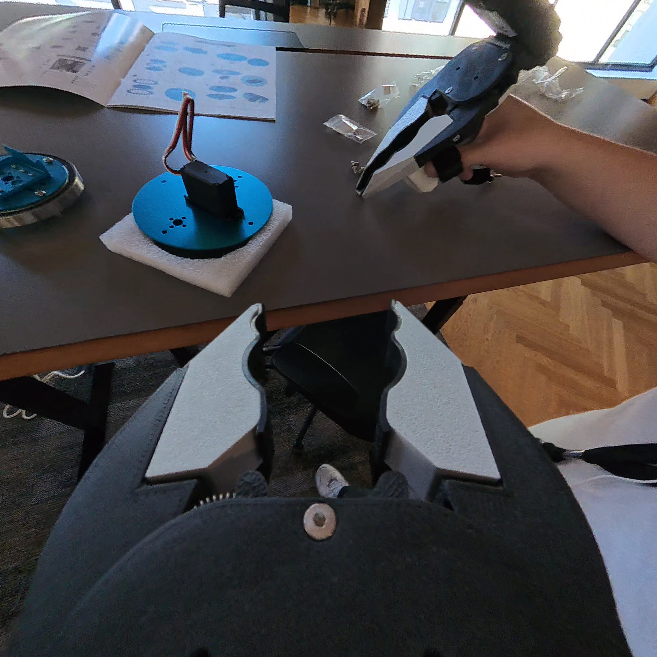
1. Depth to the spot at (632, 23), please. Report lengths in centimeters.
The depth is 352.3 centimeters.
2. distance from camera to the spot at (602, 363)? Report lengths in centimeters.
It's roughly 166.3 centimeters from the lens.
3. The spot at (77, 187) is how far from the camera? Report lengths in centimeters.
Estimated at 24.6 centimeters.
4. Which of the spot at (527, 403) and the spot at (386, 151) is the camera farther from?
The spot at (527, 403) is the farther one.
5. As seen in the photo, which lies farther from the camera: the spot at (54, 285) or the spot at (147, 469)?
The spot at (54, 285) sits farther back.
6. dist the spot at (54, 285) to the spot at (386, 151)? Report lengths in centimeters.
I'd say 31.6 centimeters.
